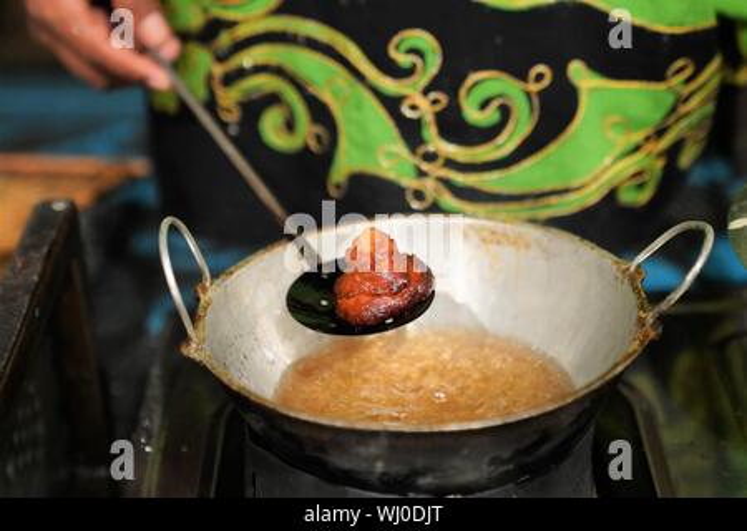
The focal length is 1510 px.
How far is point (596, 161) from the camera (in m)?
1.23
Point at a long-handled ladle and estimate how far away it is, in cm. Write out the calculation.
Position in the image: (311, 282)
Edges: (151, 50), (361, 332)
Size in pixels = sqrt((361 - 151)^2 + (332 - 50)^2) = 352 px
Actual size: about 24.3 cm
Depth = focal length * actual size / size in pixels = 1510 * 24.3 / 352 = 104.2 cm
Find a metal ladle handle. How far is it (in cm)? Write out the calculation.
Position in the image: (223, 141)
Edges: (151, 50), (284, 223)
Size in pixels = sqrt((284 - 151)^2 + (223 - 50)^2) = 218 px
Actual size: about 16.8 cm
Depth = focal length * actual size / size in pixels = 1510 * 16.8 / 218 = 116.4 cm
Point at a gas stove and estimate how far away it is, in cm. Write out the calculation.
Position in the image: (251, 470)
Edges: (136, 440), (664, 460)
Size in pixels = sqrt((664 - 136)^2 + (460 - 440)^2) = 528 px
Actual size: about 36.0 cm
Depth = focal length * actual size / size in pixels = 1510 * 36.0 / 528 = 103.0 cm
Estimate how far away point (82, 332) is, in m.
1.21
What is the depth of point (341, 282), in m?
1.04
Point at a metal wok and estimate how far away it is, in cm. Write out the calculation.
Position in the image: (470, 291)
Edges: (196, 360), (684, 291)
Size in pixels = sqrt((684 - 196)^2 + (360 - 291)^2) = 493 px
Actual size: about 33.1 cm
Depth = focal length * actual size / size in pixels = 1510 * 33.1 / 493 = 101.4 cm
